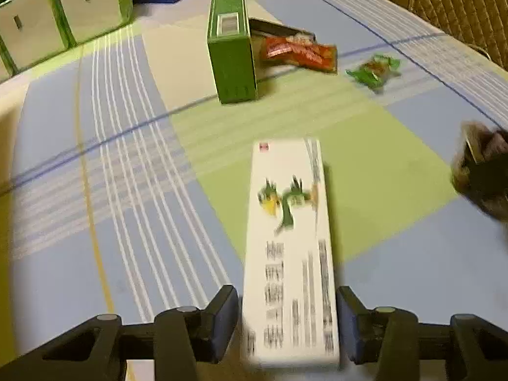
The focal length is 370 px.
Depth from the camera, the cardboard box at 290,319 as reference: is the green box at 228,21 closer or farther?
Answer:
farther
Would the cardboard box at 290,319 turn out narrow enough for fingers spreading to 7 centimeters?
Answer:
Yep.
Relative to where the cardboard box at 290,319 is, is the red snack packet closer to the lens or farther from it?
Answer:
farther
From what you can see on screen, is the green box at 228,21 up or down from the cardboard box at 290,319?
Answer:
up
quick one: in the image, would the cardboard box at 290,319 go down or up to get to the red snack packet?
Answer:
up
